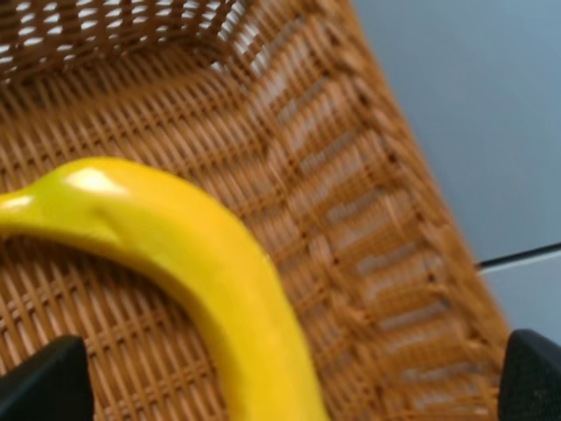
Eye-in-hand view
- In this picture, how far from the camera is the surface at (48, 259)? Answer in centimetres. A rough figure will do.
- The estimated depth of the surface at (48, 259) from the camera is 19 centimetres.
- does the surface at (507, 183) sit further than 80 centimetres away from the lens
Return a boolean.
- false
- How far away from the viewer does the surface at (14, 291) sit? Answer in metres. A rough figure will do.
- The distance from the camera to the surface at (14, 291) is 0.19 metres.
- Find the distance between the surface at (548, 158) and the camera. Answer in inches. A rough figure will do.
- Measured from the camera, the surface at (548, 158) is 13 inches away.
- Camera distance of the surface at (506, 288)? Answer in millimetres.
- The surface at (506, 288) is at a depth of 392 millimetres.
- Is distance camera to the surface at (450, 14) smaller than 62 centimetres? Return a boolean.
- true
